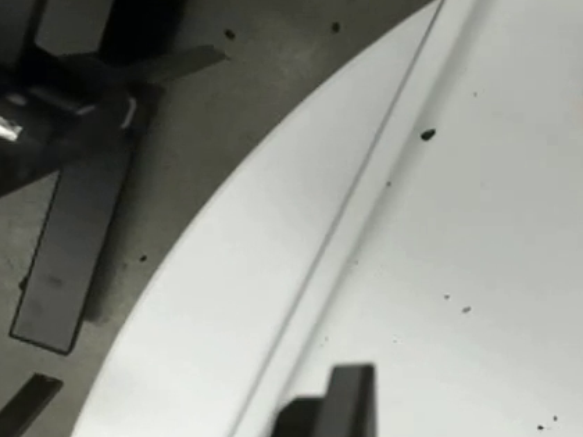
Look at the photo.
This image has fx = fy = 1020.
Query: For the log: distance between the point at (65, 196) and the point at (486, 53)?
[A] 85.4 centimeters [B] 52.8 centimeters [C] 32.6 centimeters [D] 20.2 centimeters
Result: [A]
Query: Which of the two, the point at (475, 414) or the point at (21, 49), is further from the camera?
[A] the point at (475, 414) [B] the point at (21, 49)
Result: [A]
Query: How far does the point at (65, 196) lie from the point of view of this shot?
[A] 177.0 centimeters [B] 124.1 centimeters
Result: [B]
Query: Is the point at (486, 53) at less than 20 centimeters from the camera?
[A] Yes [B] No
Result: [B]
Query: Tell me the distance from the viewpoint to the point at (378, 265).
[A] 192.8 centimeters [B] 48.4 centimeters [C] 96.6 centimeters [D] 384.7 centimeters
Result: [B]
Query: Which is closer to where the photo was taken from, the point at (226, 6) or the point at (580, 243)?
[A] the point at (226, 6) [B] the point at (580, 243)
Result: [B]
